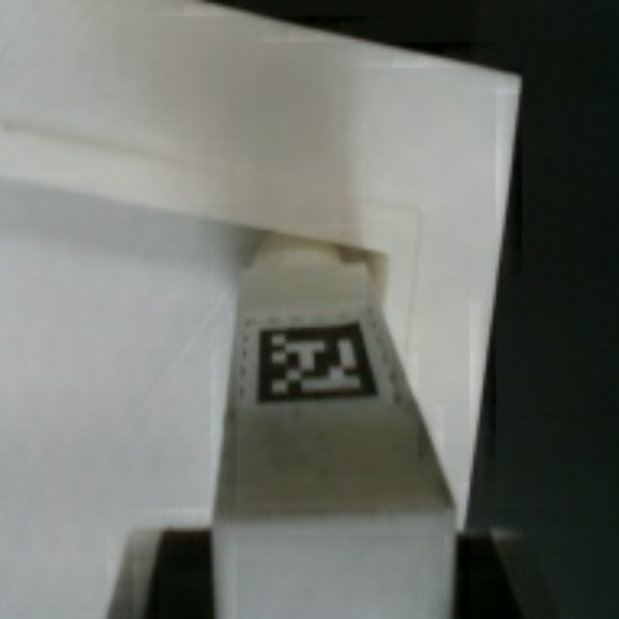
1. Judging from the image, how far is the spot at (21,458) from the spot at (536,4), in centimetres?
16.8 cm
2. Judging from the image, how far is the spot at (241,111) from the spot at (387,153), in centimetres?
3.5 cm
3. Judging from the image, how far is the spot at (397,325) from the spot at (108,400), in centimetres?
8.7 cm
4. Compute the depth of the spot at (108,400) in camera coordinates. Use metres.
0.152 m
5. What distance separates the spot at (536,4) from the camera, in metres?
0.146 m
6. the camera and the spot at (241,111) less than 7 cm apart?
nope
